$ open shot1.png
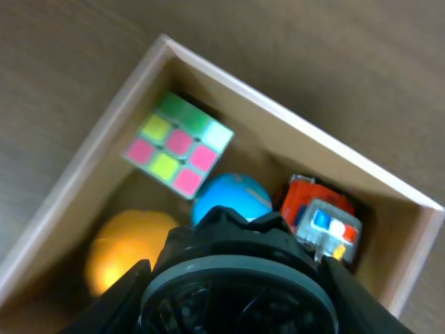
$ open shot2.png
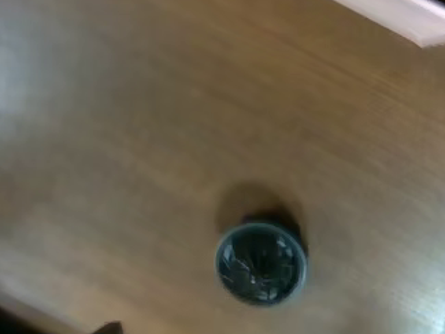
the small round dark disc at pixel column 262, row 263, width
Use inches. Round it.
2
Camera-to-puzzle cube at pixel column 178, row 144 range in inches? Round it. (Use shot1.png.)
9
